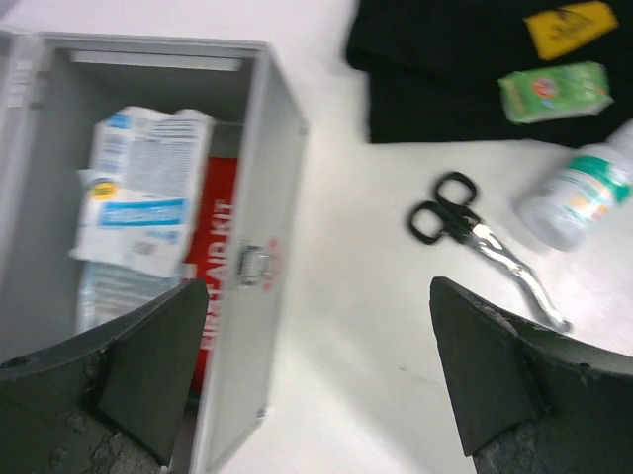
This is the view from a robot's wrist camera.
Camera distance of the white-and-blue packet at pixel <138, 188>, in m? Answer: approx. 0.265 m
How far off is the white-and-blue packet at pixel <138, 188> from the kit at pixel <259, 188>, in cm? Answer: approx. 9.6 cm
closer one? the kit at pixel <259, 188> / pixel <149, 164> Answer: the kit at pixel <259, 188>
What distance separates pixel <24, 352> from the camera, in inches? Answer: approx. 10.1 in
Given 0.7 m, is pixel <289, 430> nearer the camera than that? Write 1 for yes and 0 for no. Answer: 1
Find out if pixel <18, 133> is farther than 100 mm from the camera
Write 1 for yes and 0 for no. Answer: 1
